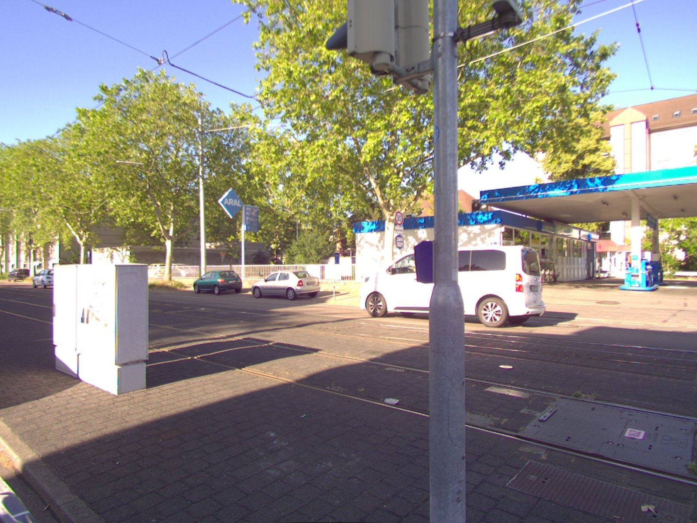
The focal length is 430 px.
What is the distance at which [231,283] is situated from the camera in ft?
83.8

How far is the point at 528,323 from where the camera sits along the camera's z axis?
31.6ft

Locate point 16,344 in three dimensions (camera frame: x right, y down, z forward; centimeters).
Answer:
(-607, 148, 770)

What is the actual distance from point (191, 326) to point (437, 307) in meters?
5.98

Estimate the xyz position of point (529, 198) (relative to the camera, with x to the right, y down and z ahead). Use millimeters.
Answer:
(9000, -3025, 22086)

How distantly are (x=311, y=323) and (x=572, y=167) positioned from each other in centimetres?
4876

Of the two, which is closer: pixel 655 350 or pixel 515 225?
pixel 655 350

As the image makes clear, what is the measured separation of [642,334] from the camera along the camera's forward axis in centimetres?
908

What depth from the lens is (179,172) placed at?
31.6 m

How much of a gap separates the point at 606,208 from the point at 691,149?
3581 centimetres

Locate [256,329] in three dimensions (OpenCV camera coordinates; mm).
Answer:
(-2026, 1463, 9501)

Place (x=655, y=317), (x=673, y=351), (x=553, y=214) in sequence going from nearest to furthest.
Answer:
(x=673, y=351), (x=655, y=317), (x=553, y=214)

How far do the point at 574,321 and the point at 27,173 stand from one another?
44405 millimetres

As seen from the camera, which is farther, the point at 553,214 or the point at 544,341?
the point at 553,214

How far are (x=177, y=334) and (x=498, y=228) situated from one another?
18.5 metres

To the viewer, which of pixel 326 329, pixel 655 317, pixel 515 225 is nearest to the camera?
pixel 326 329

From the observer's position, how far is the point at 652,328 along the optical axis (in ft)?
34.5

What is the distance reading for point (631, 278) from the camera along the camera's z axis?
43.3 meters

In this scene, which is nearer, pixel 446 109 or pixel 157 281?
pixel 446 109

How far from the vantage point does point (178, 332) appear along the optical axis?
9.24 meters

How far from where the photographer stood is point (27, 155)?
40694 mm

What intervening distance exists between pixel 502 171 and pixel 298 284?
11019 mm

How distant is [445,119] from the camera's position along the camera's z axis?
1964 mm
